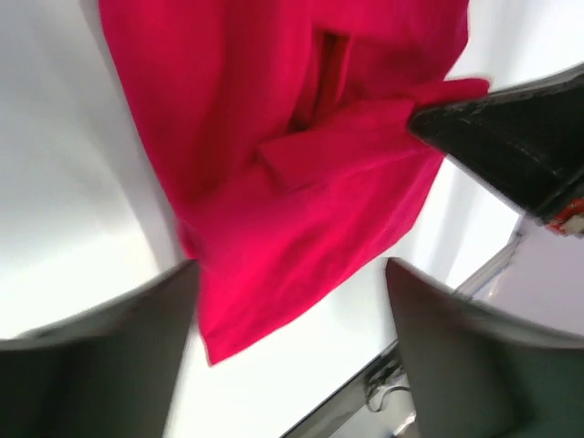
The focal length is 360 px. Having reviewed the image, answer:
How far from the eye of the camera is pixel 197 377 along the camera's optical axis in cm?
26.2

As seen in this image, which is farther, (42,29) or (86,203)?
(86,203)

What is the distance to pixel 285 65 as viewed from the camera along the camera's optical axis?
147mm

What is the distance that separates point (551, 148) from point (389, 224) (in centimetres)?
11.5

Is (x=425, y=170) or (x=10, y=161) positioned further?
(x=425, y=170)

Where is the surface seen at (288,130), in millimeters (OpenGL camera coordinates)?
(-3, 46, -179)

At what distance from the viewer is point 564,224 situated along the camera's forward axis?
6.74 inches

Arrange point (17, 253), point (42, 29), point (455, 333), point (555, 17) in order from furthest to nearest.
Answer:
point (555, 17), point (17, 253), point (42, 29), point (455, 333)

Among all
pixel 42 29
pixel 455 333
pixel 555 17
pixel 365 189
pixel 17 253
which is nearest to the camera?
pixel 455 333

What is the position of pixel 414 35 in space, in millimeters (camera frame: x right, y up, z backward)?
(65, 101, -191)

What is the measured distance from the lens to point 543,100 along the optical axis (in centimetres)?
16.9

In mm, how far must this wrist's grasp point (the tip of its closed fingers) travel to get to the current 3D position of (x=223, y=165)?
55

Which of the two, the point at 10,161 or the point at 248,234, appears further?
the point at 248,234

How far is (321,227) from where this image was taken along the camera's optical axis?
0.743 ft

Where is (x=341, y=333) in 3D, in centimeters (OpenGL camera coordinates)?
(5.0, -12.0, -38.4)

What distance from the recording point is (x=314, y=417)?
46.8 cm

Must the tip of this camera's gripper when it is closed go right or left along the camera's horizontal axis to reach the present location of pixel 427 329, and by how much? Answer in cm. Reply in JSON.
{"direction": "right", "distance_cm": 3.7}

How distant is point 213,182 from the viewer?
16.6 cm

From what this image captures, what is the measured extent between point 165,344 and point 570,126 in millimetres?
197

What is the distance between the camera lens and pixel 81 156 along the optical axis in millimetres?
140

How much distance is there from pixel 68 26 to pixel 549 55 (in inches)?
16.58

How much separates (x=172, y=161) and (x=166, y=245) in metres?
0.053

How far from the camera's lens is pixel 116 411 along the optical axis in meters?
0.076

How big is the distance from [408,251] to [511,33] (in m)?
0.215

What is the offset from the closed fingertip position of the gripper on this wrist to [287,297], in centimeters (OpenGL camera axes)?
(-0.3, -3.3, -9.2)

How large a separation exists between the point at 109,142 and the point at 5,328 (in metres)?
0.095

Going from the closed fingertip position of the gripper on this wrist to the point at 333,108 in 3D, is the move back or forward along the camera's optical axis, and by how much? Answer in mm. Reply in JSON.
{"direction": "forward", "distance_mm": 35}
